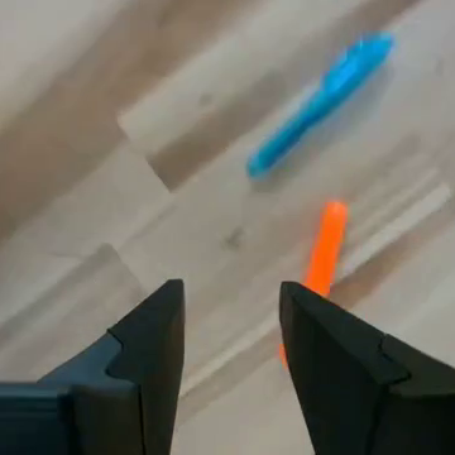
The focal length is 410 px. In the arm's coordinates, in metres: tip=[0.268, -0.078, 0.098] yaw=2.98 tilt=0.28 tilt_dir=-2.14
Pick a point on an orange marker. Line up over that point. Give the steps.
Orange marker: at (320, 276)
Going straight down, the gripper lands at: (200, 250)
Error right in the picture ≈ 0.060 m
Error up in the picture ≈ -0.014 m
Picture right, in the arm's axes = (cos(yaw), sin(yaw)) = (cos(2.98), sin(2.98)) = (-0.987, 0.161)
Picture up, in the arm's axes = (-sin(yaw), cos(yaw)) = (-0.161, -0.987)
Move = error right × picture right + error up × picture up = 0.060 × (-0.987, 0.161) + (-0.014) × (-0.161, -0.987) = (-0.057, 0.023) m
New position = tip + move = (0.268, -0.078) + (-0.057, 0.023) = (0.211, -0.055) m
Distance to move = √((-0.057)² + 0.023²) = 0.061 m
Lined up already (within 0.02 m)? 0.061 ≥ 0.02, so no
